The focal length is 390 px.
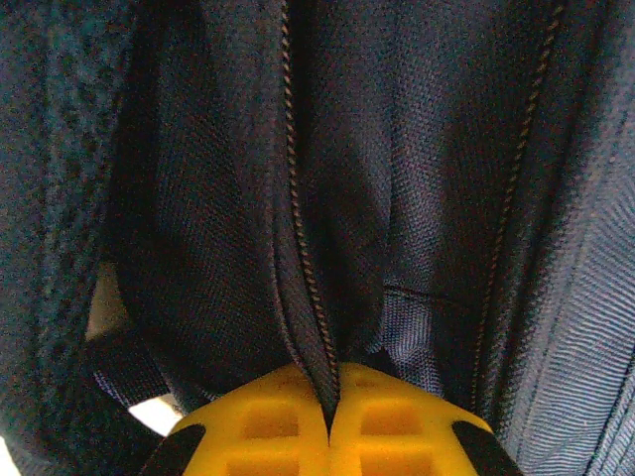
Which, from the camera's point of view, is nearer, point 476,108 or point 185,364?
point 476,108

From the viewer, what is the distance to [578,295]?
0.070 metres

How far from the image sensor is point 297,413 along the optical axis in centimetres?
6.8

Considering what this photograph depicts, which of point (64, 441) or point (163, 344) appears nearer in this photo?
point (64, 441)

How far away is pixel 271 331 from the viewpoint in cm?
8.8

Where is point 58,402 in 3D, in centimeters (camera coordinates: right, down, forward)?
(-4.9, 3.0, 7.1)

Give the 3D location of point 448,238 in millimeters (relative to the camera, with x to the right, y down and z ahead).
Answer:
(27, 0, 82)

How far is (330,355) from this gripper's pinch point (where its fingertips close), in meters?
0.023

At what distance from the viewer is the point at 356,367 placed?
0.278 ft

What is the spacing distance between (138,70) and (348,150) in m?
0.044

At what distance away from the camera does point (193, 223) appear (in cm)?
8.0

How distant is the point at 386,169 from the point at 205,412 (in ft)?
0.181

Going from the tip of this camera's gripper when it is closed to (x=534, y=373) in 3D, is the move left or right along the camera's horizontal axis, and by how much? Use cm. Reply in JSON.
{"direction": "right", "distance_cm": 4.2}

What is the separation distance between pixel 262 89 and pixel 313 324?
4.2 centimetres

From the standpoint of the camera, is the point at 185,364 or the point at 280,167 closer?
the point at 280,167

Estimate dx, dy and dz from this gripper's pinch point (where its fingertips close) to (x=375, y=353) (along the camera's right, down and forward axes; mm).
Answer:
(12, -6, 1)

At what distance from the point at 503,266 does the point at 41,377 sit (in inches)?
3.41

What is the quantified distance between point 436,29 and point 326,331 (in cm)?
5.8

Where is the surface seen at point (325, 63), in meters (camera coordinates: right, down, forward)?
(0.001, -0.030, 0.067)

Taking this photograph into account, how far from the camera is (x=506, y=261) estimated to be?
0.240 ft

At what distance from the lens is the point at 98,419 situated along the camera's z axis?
0.259ft

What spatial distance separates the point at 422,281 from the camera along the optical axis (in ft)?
0.290

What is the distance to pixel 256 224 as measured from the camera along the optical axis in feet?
0.227
